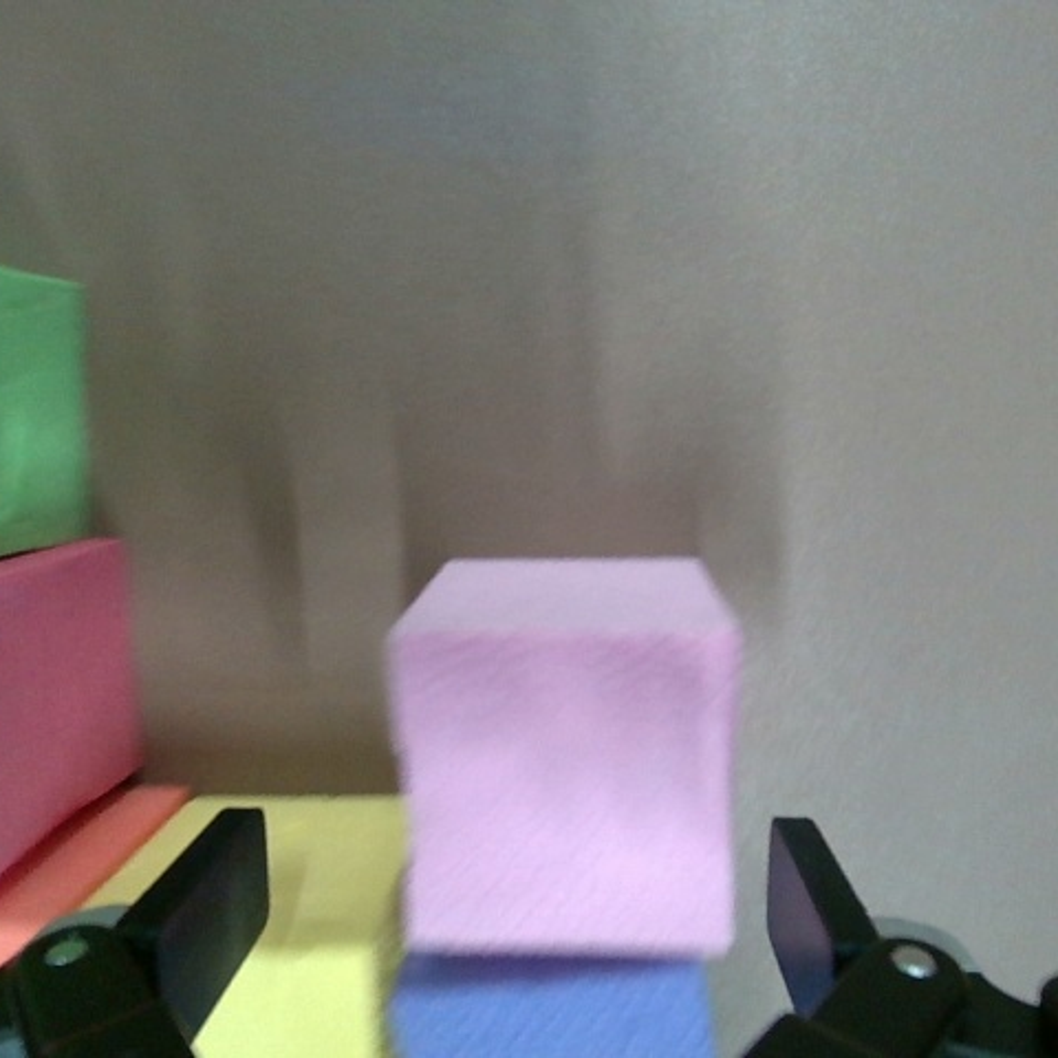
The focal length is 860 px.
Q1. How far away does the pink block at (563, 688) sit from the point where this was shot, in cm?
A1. Close to 14.3 cm.

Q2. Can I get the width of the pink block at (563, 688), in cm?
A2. Something like 5.6 cm.

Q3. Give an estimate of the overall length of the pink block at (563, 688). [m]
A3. Around 0.079 m long.

